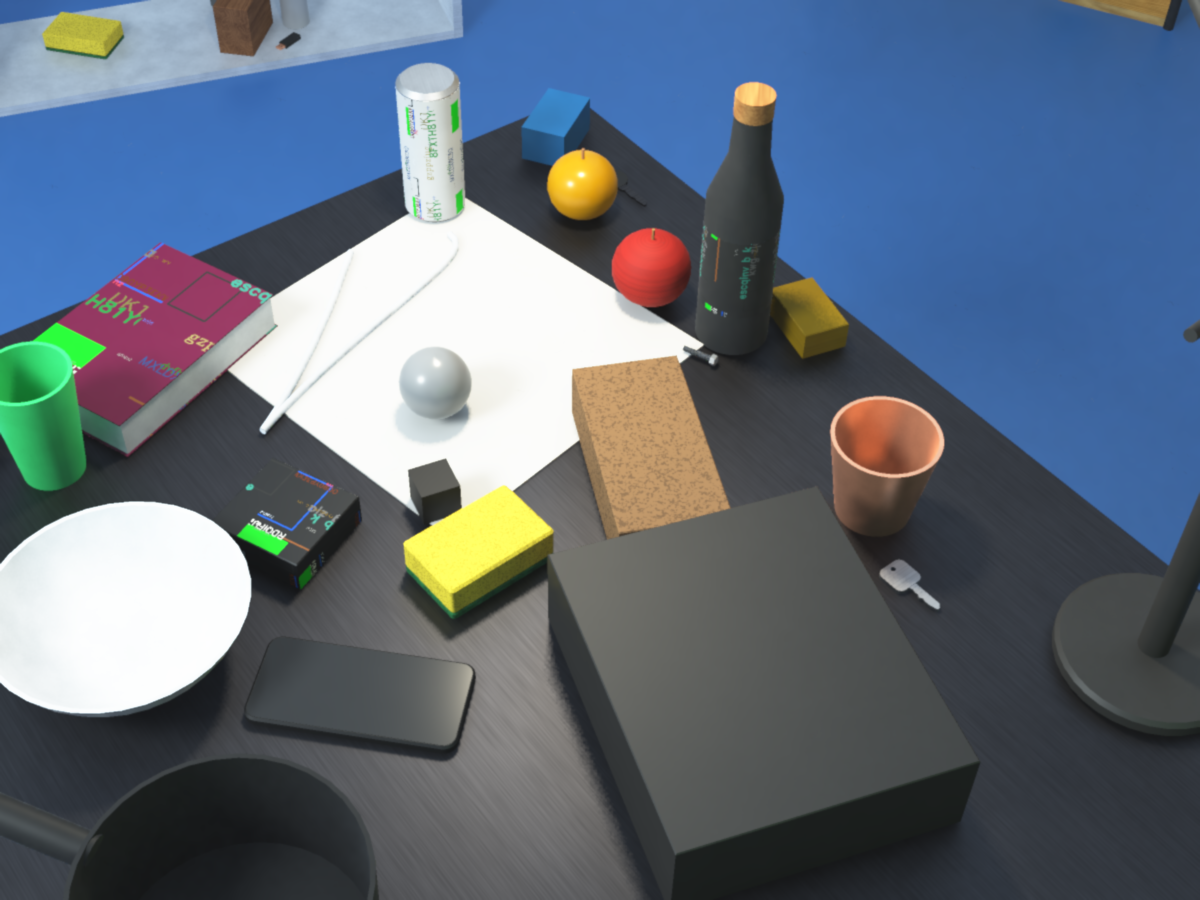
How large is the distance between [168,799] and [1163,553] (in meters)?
1.450

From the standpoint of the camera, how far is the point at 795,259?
8.011 ft

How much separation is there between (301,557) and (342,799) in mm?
253

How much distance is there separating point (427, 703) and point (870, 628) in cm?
29.6

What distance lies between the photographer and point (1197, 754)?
43.12 inches

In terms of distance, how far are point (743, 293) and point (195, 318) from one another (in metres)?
0.435

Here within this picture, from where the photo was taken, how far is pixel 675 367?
4.166ft

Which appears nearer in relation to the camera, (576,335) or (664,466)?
(664,466)

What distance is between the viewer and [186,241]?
2443 mm

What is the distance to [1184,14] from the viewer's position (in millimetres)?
2927

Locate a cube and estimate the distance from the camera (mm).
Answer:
[434,490], 1201 mm

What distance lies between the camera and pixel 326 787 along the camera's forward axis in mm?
959

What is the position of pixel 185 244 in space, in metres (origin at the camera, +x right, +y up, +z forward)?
(-0.610, 0.302, 2.438)

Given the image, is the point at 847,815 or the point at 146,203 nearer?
the point at 847,815

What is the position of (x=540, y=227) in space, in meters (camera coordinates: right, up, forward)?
(-0.052, 0.196, 1.462)

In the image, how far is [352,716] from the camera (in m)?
1.093

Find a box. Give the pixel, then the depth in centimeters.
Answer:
[289, 521], 118.4 centimeters

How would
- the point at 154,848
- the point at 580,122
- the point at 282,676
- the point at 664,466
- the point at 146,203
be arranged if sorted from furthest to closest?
the point at 146,203, the point at 580,122, the point at 664,466, the point at 282,676, the point at 154,848

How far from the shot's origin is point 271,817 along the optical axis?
1.011 metres
